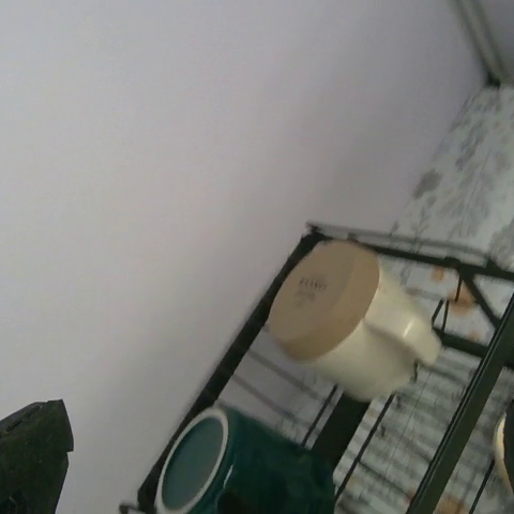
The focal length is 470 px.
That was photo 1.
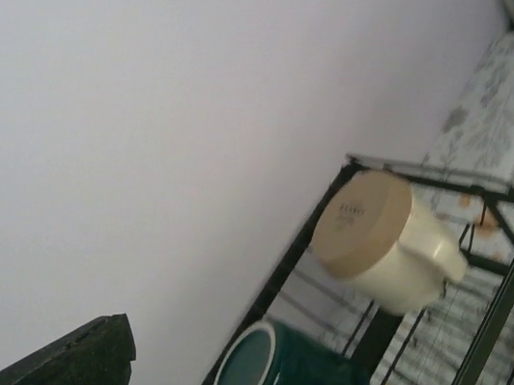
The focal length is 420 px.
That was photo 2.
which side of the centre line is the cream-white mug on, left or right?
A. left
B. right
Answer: B
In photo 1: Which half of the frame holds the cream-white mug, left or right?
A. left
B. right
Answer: B
